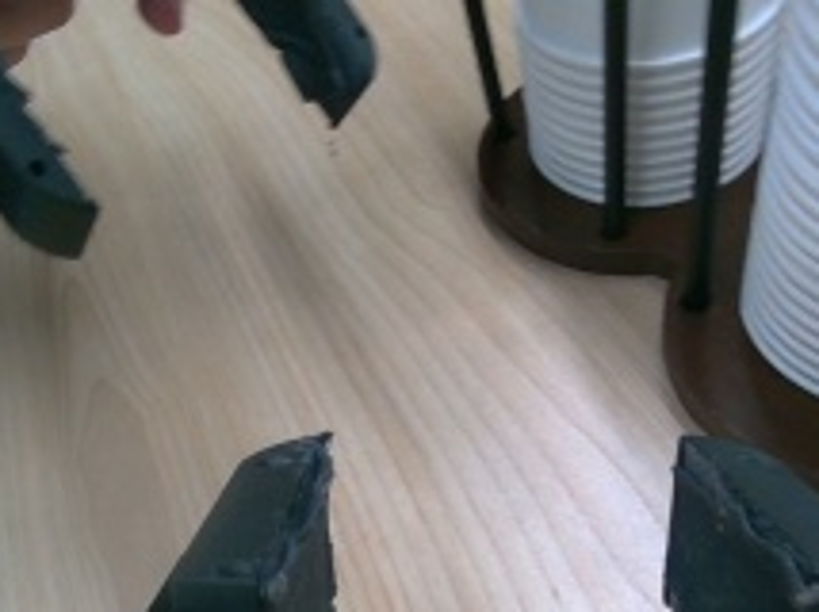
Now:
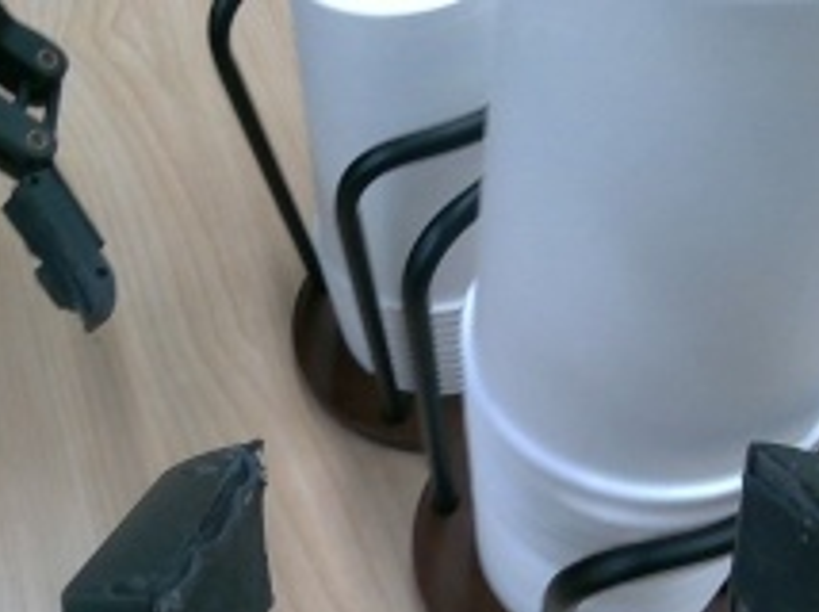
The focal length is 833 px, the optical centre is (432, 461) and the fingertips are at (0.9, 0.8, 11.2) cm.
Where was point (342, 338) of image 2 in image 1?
[537, 173]
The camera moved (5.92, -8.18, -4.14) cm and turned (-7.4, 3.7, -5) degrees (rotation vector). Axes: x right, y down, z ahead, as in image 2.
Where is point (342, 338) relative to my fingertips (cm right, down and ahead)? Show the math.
In image 1: (537, 173)
Lens distortion: small
Corrected for the turn = (537, 173) rotated by (7.4, -3.7, 5) degrees = (518, 58)
Disparity in y = 58 - 338 = -280 px
Pixels from centre = 58 - 461 = -403 px
Depth = (focal length · move down - pixels from centre · move ahead) / disparity = (833 · (-8.18) - (-403) · (-4.14)) / (-280) = (-6813.94 - 1668.42) / (-280) = -8482.36 / (-280) = 30.3 cm
Right of the camera = (x - centre x) · depth / focal length = (342 - 432) · 30.3 / 833 = -3.3 cm
Down from the camera = (y - centre y) · depth / focal length = (338 - 461) · 30.3 / 833 = -4.5 cm
From the fingertips = (right, down, depth) - fingertips = (-3.3, -4.5, 30.3) - (0.9, 0.8, 11.2) = (-4.2, -5.3, 19.1) cm
Between the fingers? no
